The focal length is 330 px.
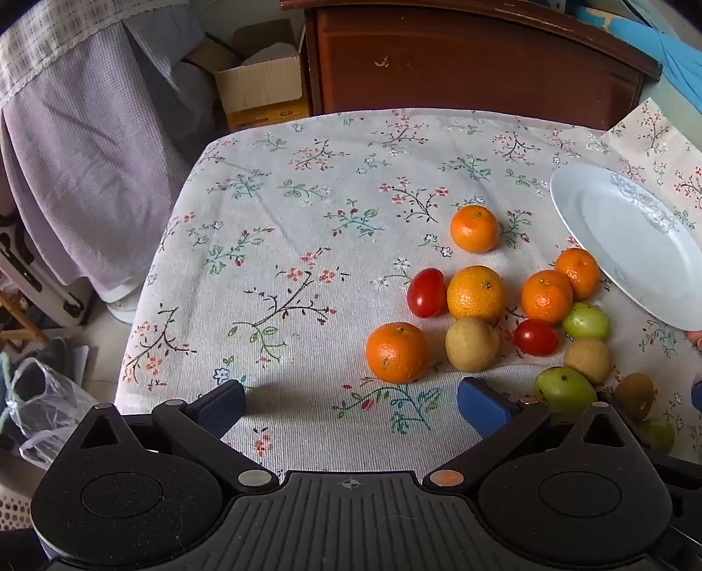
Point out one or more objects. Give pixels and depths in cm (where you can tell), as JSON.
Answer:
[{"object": "cardboard box", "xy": [263, 84], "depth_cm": 37.6}, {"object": "plastic bag", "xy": [40, 404]}, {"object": "flowered tablecloth", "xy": [285, 246], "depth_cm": 21.4}]

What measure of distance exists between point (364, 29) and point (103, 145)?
35.9 centimetres

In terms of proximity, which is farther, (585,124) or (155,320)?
(585,124)

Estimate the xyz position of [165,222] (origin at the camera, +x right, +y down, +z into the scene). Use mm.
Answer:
(-289, -126, 437)

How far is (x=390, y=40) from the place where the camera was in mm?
248

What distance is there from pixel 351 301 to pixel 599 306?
0.168 metres

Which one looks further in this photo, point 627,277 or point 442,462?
point 627,277

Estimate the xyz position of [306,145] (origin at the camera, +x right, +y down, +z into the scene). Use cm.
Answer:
(-4.5, -15.7, 29.7)

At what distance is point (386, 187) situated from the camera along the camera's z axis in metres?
0.250

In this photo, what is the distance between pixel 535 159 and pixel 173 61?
0.457 meters

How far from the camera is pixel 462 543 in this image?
0.042 m

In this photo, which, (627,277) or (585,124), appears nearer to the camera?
(627,277)

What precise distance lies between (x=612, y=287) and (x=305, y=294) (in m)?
0.218

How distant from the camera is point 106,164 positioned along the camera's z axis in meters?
0.329

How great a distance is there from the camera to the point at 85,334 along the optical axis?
56.2cm

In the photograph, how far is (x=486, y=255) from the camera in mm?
202

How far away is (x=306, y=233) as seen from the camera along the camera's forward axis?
0.221 meters

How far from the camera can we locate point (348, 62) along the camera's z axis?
26.9 centimetres
